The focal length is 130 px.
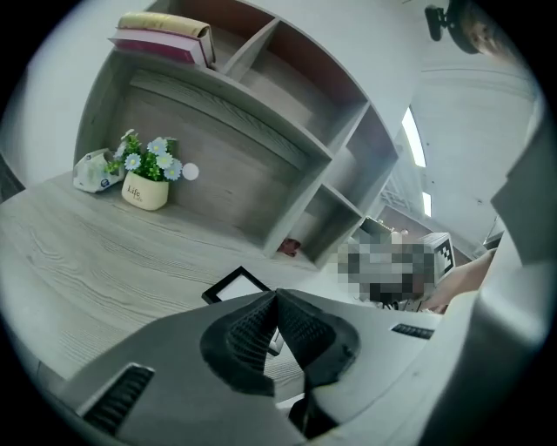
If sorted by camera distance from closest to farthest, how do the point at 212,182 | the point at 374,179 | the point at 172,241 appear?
the point at 172,241, the point at 212,182, the point at 374,179

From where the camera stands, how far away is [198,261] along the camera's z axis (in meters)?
0.242

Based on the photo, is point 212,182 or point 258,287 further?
point 212,182

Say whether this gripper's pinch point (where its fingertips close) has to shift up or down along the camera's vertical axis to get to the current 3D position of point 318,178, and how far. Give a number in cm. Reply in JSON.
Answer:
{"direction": "up", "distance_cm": 17.1}

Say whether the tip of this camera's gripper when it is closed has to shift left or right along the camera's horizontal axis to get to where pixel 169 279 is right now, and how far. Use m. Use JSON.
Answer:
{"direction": "left", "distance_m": 0.190}

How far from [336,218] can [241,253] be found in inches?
16.58

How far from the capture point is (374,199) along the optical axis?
42.7cm

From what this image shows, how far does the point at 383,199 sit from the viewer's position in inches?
162.76

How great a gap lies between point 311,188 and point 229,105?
0.312 metres

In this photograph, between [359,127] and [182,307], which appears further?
[359,127]

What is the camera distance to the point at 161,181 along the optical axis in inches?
9.98

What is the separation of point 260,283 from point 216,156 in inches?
14.18

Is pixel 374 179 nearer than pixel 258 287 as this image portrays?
No

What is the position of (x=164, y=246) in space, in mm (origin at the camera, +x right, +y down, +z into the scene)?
(-232, 47, 216)

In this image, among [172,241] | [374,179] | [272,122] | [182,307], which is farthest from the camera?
[374,179]

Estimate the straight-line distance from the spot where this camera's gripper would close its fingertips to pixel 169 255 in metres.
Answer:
0.240

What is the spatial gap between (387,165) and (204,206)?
0.689 m

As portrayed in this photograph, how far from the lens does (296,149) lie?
0.376 metres

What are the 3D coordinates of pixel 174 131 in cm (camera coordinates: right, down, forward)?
(-28.8, -25.2, 26.1)

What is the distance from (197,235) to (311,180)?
13.19 inches

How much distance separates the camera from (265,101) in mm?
200

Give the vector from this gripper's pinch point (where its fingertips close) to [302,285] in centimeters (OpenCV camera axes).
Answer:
(6.2, 13.3, 25.9)

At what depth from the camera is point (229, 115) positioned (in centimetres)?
27.9

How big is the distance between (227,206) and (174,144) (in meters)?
0.249

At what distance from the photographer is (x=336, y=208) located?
0.556m

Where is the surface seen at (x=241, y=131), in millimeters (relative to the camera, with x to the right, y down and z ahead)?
(-104, -253, 314)

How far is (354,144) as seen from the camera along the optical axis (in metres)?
0.429
